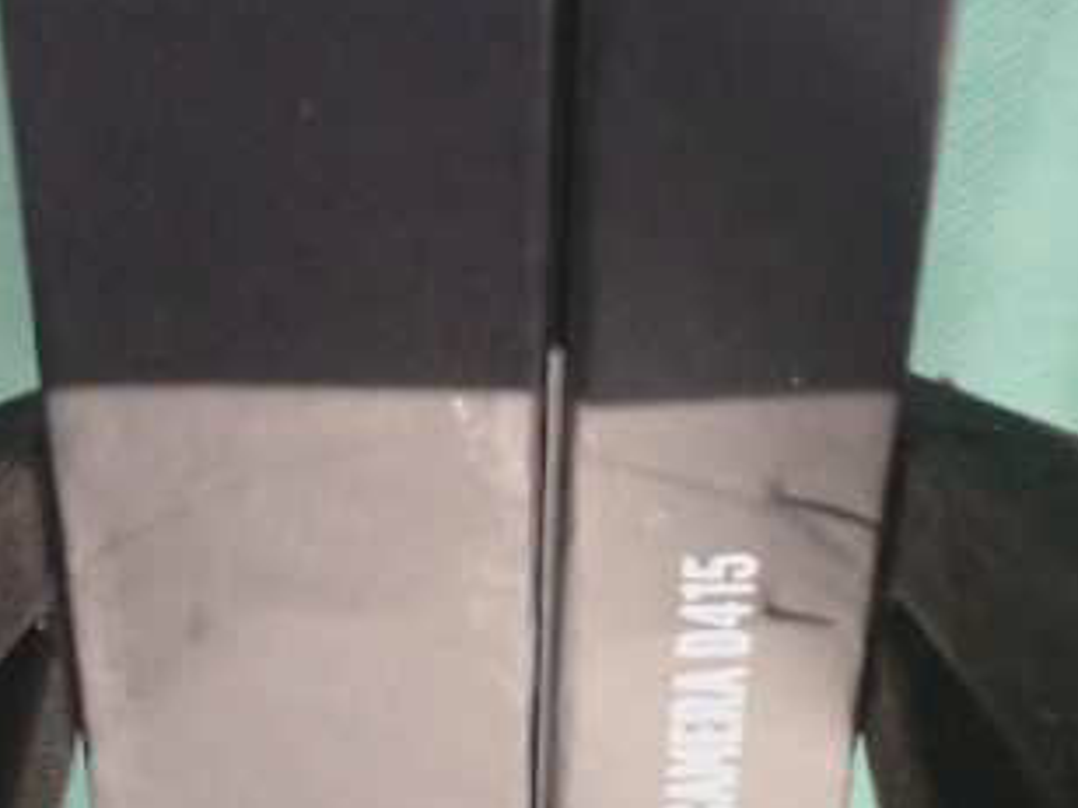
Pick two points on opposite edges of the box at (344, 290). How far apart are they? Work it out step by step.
True size: about 3.0 cm
Edges: (33, 290), (544, 290)
Size in pixels = 544 - 33 = 511 px
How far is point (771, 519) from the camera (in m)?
0.141
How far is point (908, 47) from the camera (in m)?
0.125
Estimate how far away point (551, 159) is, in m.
0.128
